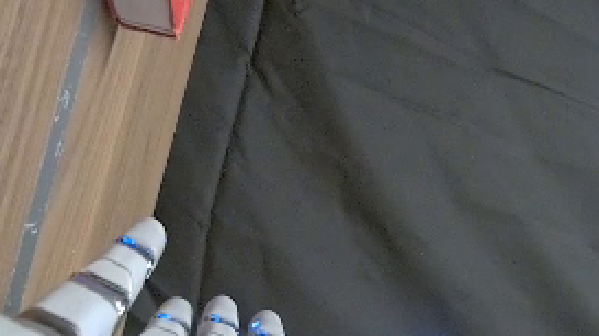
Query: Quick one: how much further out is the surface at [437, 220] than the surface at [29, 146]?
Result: 34.9 cm
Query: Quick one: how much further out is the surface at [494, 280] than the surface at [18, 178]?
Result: 35.0 cm
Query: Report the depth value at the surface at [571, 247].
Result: 60.4 cm
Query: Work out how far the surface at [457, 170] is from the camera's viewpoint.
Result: 60.2 cm
